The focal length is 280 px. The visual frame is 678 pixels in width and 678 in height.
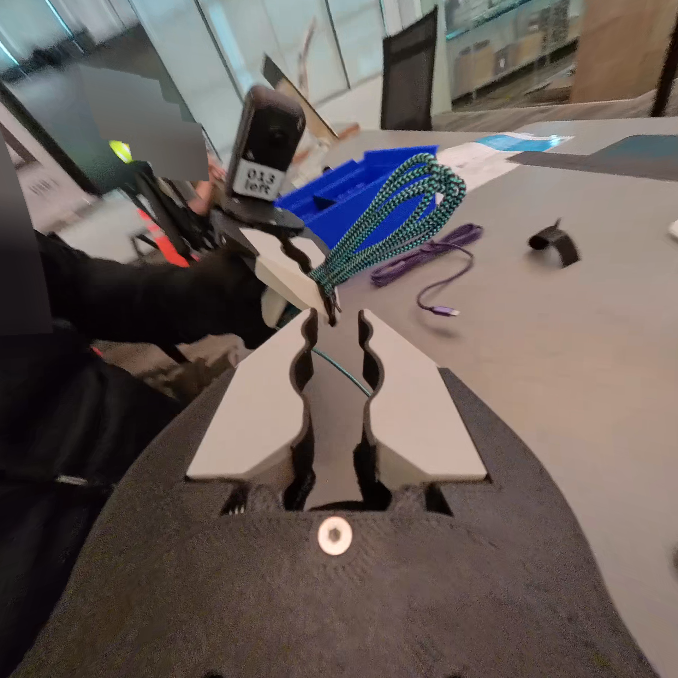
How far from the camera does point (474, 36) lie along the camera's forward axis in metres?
3.809

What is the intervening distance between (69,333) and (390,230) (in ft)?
1.302

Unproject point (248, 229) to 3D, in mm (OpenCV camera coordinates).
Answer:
(-69, -84, 216)

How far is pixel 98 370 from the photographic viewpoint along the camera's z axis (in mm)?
272

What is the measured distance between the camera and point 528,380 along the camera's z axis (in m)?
0.226

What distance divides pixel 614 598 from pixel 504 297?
0.238 m

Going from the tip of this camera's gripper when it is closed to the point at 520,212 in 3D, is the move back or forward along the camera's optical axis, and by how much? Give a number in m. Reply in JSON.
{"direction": "forward", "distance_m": 0.252}

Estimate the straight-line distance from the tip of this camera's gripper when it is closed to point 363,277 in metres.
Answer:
0.293

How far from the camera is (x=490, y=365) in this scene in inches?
9.68

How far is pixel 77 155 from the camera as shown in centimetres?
280.1

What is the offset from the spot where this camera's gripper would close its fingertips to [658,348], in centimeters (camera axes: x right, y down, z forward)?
(23.3, 2.2, 5.5)

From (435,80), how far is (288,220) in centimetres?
547.8

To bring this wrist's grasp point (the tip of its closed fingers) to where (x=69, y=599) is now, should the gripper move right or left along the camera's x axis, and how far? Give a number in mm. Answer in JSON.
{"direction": "left", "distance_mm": 43}

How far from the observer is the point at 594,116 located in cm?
229.1

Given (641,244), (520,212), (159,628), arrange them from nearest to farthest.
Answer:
(159,628) < (641,244) < (520,212)

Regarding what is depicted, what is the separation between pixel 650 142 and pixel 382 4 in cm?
537.0

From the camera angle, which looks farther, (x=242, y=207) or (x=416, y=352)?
(x=242, y=207)

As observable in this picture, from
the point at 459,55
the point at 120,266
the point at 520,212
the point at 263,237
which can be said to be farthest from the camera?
the point at 459,55

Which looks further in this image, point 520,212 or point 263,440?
point 520,212

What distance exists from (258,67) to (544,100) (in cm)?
358.4

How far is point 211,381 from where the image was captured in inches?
16.24

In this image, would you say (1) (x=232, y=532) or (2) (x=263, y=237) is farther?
(2) (x=263, y=237)

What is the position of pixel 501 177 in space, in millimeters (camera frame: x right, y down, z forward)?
(290, -288, 507)

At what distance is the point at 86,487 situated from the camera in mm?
200

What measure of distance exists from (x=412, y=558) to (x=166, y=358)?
2.188 metres

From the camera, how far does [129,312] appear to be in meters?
0.326

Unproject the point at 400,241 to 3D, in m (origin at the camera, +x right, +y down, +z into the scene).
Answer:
(0.029, -0.047, 0.136)
